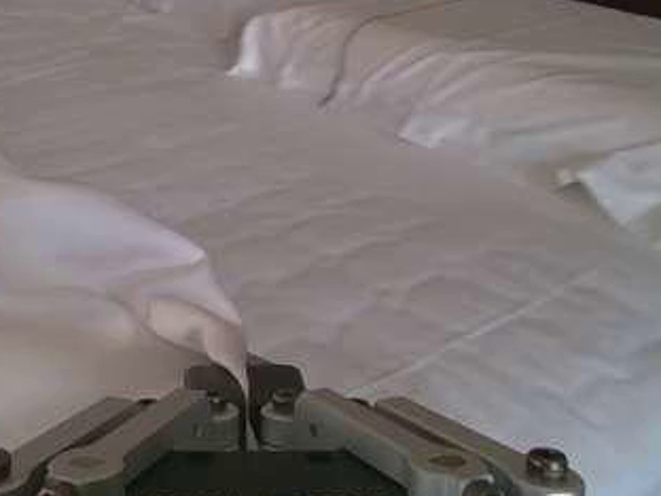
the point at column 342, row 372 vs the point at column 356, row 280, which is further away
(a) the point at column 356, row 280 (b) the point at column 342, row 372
(a)
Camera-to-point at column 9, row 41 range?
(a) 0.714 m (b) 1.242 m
(b)
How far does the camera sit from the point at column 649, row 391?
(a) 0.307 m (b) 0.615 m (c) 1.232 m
(b)
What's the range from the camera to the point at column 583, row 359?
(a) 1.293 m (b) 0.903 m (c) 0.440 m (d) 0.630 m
(d)
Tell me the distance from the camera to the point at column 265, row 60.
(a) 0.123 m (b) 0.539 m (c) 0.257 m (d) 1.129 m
(d)
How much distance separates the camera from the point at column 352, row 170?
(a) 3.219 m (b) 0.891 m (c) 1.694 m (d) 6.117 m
(b)
